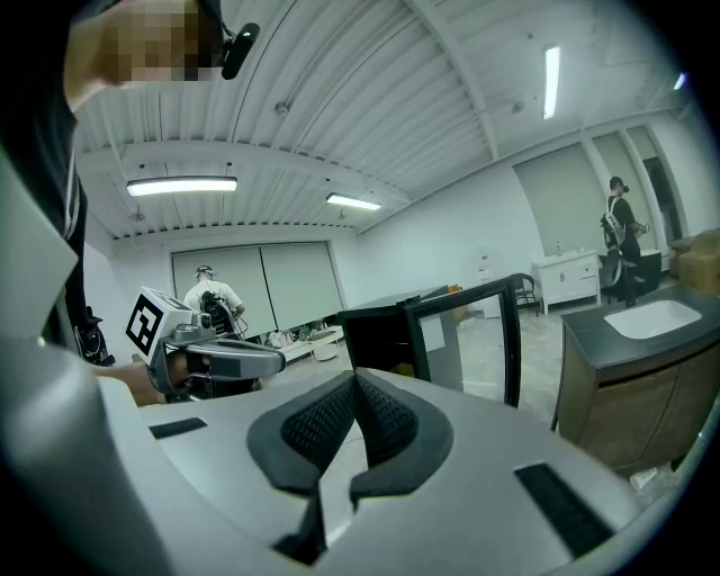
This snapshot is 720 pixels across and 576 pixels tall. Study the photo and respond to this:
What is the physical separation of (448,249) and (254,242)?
13.736 feet

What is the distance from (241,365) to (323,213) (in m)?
4.087

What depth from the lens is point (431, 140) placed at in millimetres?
2032

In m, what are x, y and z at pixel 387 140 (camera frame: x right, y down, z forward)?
(0.401, -2.025, 1.956)

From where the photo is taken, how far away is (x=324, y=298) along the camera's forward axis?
14.201 feet

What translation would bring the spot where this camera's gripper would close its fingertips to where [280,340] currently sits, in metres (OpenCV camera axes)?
(-1.572, 1.082, 3.066)

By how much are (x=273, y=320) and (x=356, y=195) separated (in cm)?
319.3

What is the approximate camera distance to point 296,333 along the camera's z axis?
148.23 inches

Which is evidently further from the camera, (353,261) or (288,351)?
(353,261)

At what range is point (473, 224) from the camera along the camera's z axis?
2925 mm

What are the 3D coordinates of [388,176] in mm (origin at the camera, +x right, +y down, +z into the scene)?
(557, -2030, 2862)

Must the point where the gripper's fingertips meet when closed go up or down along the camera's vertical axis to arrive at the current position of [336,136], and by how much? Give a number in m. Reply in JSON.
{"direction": "up", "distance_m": 1.907}

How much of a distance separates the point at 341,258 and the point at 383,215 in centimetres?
162.5

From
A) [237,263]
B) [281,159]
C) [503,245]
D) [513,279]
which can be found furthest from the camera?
[237,263]

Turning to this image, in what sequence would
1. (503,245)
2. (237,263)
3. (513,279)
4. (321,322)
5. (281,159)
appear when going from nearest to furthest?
(513,279), (281,159), (503,245), (237,263), (321,322)

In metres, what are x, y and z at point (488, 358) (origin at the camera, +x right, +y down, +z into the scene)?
(0.453, 0.259, 0.483)

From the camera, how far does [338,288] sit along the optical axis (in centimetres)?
461.6

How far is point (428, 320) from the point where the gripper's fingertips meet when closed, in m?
0.424

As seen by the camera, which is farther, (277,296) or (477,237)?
(277,296)

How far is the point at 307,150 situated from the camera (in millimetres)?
1834

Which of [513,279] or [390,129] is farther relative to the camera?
[390,129]

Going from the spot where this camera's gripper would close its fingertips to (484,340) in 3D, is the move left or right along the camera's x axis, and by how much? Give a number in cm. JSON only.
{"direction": "right", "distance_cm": 43.0}

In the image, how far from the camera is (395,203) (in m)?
3.970

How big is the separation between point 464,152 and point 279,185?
129.52 inches

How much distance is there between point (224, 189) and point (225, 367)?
2.253 m

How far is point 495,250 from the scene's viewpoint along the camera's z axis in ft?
8.810

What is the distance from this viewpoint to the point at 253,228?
129.52 inches
